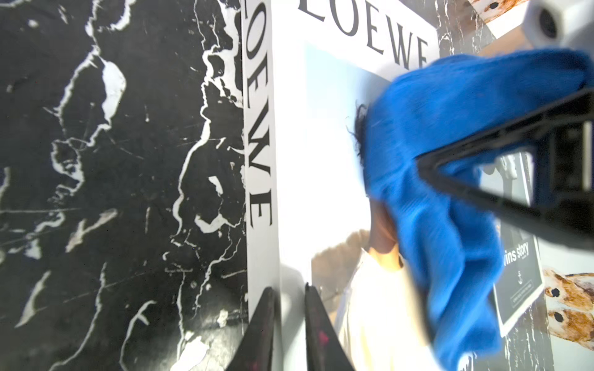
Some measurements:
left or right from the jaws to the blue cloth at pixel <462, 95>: right
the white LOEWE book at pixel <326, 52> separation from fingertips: 14 centimetres
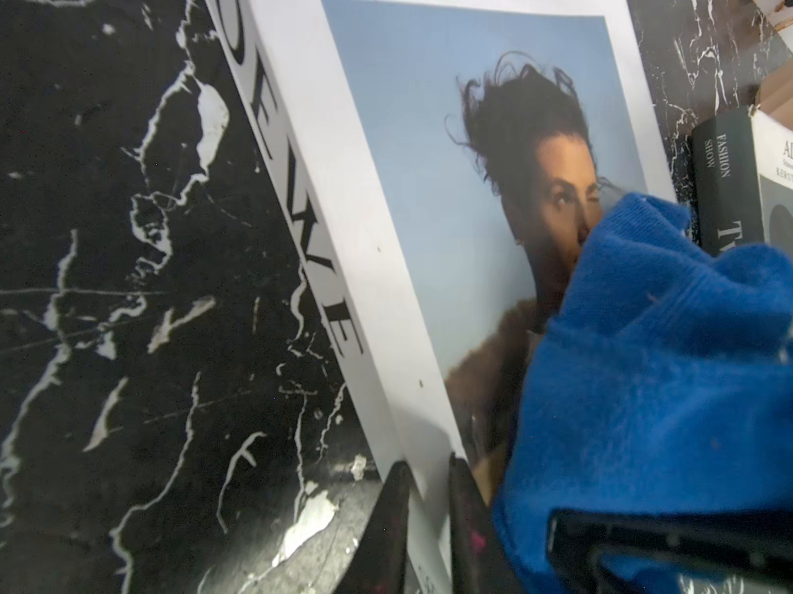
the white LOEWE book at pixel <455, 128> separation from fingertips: 11 centimetres
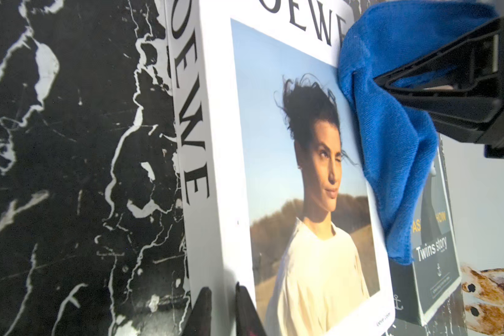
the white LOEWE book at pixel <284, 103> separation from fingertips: 11 centimetres
